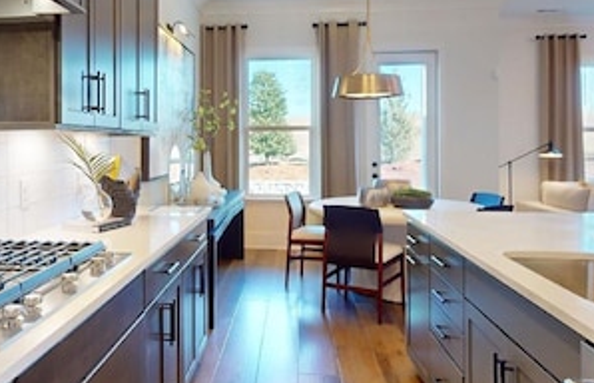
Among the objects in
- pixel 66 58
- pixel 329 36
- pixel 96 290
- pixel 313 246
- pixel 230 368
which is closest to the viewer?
pixel 96 290

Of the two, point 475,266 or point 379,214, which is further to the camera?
point 379,214

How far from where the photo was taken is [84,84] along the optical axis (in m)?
1.95

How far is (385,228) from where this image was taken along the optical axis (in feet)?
13.4

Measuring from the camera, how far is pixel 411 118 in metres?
6.04

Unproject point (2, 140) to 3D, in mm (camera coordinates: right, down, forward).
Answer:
(-1134, -202, 1949)

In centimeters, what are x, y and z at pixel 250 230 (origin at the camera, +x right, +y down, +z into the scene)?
(-55, 42, 608)

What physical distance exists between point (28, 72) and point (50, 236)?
2.36 feet

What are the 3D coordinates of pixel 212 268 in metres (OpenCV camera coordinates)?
(-0.53, 0.46, 3.29)

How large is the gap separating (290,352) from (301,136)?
3.23m

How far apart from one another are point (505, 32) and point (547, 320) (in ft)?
20.0

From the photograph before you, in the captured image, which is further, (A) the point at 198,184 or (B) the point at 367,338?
(A) the point at 198,184

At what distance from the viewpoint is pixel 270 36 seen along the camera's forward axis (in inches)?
229

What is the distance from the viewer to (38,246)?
5.76 ft

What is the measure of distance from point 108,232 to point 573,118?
6.07 metres

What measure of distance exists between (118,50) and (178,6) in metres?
2.60

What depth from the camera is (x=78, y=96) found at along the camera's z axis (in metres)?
1.91

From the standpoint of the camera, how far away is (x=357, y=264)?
3830 mm

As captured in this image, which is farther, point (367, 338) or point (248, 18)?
point (248, 18)

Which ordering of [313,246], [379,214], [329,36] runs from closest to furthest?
[379,214] → [313,246] → [329,36]

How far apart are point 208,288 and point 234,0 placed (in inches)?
147

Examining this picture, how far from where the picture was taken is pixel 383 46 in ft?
19.3

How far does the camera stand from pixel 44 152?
227 centimetres
